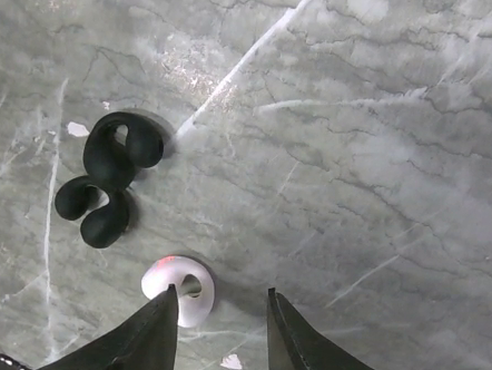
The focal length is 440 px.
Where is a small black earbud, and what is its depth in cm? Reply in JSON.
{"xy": [106, 224], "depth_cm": 15.1}
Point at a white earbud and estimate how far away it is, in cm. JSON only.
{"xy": [185, 272], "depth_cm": 15.6}
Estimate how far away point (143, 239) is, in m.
0.16
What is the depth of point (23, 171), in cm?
16.4
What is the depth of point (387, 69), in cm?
11.6
